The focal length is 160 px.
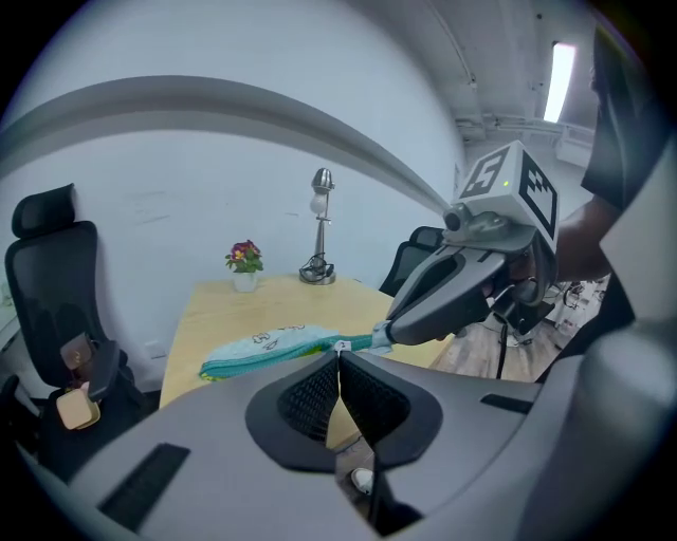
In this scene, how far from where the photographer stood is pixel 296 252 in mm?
874

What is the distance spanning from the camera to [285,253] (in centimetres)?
83.2

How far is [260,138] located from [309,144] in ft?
0.873

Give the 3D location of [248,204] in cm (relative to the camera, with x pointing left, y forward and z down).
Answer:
(40.8, 64.3, -30.8)

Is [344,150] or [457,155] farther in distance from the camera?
[457,155]

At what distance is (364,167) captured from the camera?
101.5 centimetres

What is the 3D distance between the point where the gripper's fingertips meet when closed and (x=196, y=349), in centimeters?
29.2

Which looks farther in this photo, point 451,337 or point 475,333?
point 475,333

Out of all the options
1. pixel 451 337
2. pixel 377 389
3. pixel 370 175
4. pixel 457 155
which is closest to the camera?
pixel 377 389

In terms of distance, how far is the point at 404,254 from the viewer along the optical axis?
110.4cm

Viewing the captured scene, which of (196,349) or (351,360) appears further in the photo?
(196,349)

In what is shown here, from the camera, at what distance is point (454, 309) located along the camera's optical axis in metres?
0.093

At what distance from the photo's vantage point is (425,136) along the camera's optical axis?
3.901 feet

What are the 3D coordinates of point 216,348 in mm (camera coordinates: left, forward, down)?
(217, 229, 138)

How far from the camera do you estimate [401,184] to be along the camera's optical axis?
4.450ft

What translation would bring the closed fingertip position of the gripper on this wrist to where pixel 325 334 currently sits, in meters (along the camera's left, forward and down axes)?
(0.027, 0.126, 0.044)

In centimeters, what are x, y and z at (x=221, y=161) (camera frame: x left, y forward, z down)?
(49.1, 50.8, -47.0)

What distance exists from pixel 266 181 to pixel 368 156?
2.554 ft

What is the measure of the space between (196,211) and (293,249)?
505 millimetres

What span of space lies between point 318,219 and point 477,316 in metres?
0.591

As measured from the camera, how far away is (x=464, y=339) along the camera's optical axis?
1468mm

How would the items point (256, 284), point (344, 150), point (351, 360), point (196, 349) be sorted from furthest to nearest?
point (344, 150)
point (256, 284)
point (196, 349)
point (351, 360)

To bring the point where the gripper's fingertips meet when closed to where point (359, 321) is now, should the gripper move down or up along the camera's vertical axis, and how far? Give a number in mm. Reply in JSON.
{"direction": "down", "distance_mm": 71}

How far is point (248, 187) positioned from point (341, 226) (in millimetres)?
599

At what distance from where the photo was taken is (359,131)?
721mm

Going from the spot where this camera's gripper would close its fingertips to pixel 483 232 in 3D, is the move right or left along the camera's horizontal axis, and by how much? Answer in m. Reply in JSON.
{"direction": "right", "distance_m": 0.112}

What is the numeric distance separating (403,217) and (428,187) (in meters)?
0.495
